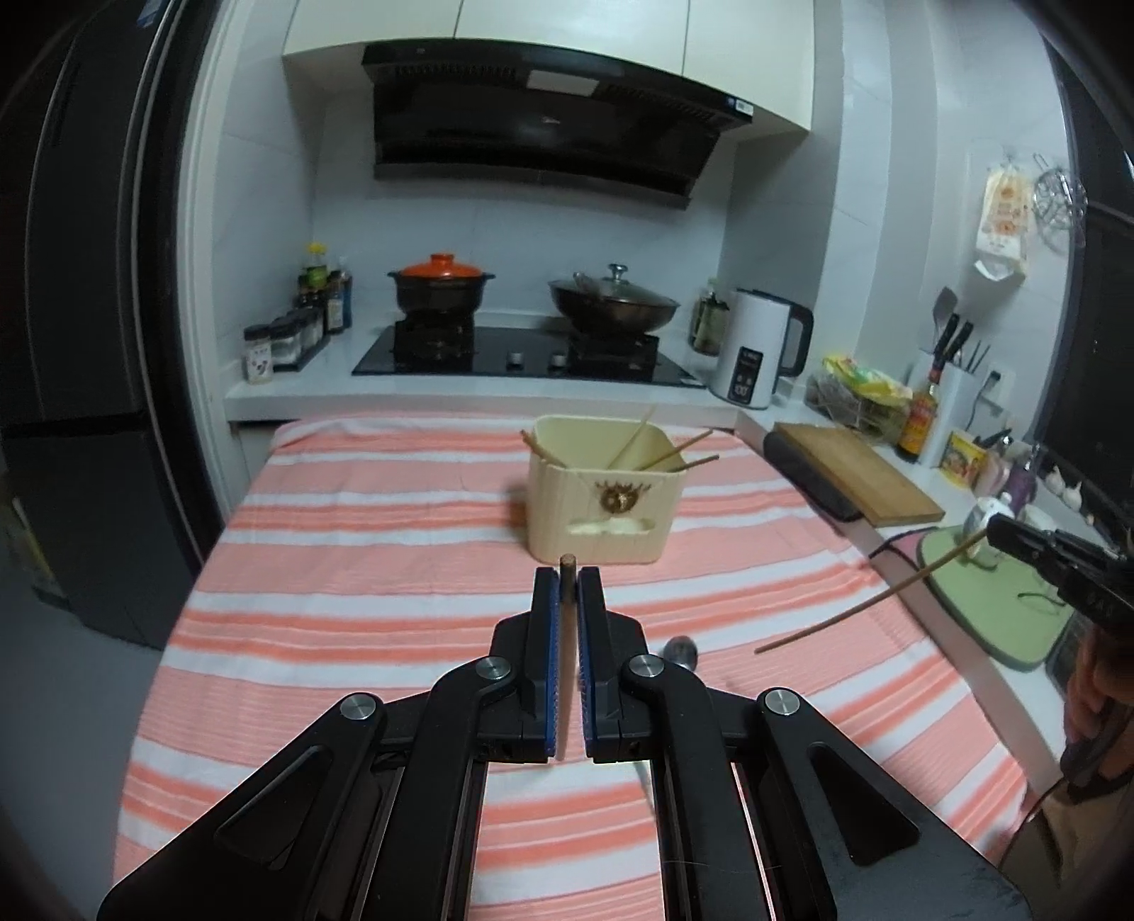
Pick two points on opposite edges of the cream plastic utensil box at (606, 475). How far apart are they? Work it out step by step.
Physical size ≈ 17.7 cm
Edge pixels: (602, 563), (609, 419)
Apparent size = √((609 - 602)² + (563 - 419)²) = 144 px
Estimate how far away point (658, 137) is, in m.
0.88
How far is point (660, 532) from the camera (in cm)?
48.1
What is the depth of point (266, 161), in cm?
59.6
